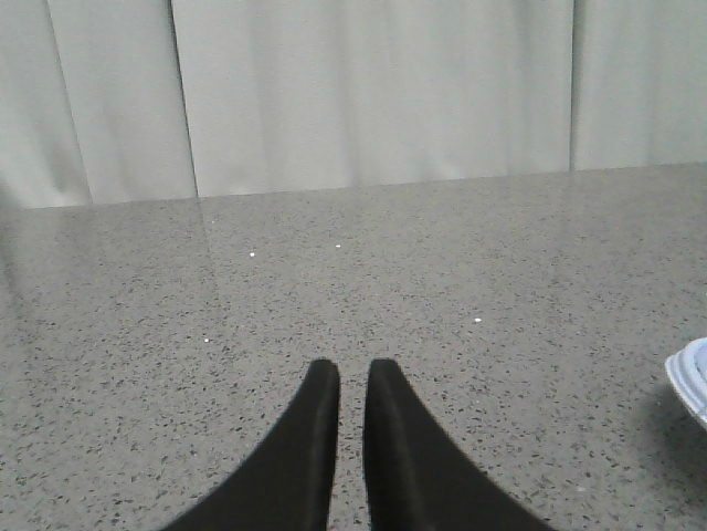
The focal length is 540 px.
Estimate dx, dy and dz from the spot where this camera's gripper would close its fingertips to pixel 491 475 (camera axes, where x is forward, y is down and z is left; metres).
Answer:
(0.103, 0.060, -0.055)

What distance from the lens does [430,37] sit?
1.960 feet

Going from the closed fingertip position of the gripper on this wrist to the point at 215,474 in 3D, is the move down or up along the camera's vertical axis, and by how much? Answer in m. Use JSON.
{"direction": "down", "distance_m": 0.063}

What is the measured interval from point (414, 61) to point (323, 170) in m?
0.159

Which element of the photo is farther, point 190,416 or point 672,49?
point 672,49

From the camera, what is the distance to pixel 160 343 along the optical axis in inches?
13.07

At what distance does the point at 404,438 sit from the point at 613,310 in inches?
11.58

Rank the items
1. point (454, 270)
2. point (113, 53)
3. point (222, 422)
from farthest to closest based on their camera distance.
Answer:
1. point (113, 53)
2. point (454, 270)
3. point (222, 422)

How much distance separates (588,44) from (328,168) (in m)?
0.314

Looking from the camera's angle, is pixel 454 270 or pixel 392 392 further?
pixel 454 270

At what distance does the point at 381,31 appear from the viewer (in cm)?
60.1

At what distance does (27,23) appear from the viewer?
0.560m

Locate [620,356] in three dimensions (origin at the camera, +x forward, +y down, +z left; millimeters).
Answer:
(290, 60, -140)

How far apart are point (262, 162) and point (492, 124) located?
10.45 inches

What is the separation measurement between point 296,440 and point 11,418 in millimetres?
259

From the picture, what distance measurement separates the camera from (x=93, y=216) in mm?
588

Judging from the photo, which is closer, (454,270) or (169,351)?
(169,351)

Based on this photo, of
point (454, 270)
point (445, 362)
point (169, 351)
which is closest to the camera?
point (445, 362)

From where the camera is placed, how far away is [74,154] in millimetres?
610

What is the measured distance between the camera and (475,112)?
0.618m

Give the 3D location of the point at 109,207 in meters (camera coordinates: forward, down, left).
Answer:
(0.616, -0.040, 0.274)

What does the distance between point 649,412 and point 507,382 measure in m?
0.062

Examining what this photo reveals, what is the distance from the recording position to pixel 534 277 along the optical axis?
15.15 inches

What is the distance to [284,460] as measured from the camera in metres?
0.075

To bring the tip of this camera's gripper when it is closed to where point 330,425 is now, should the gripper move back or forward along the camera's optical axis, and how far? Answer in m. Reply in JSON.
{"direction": "back", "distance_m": 0.031}

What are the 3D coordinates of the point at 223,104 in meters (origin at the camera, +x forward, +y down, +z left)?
(0.592, -0.150, 0.141)

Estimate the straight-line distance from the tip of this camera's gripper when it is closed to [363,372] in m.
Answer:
0.177
